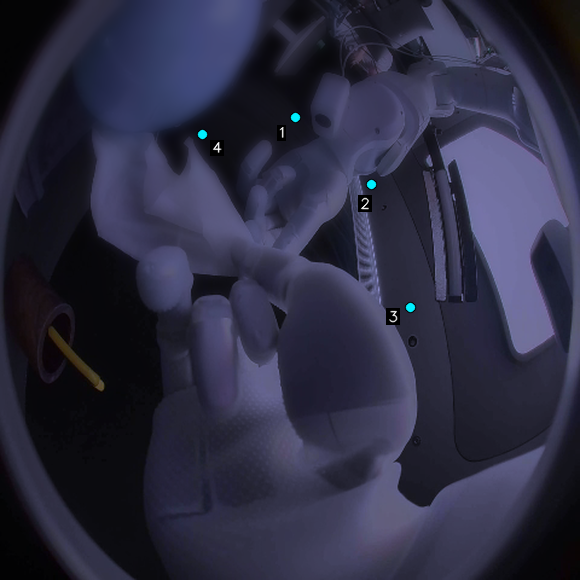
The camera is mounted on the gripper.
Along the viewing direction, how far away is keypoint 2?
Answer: I'd estimate 209 centimetres.
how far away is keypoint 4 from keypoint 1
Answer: approx 154 centimetres
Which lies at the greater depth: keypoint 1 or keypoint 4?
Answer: Keypoint 1 is the farther one.
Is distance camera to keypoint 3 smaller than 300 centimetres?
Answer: yes
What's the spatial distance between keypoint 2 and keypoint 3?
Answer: That's roughly 169 centimetres.
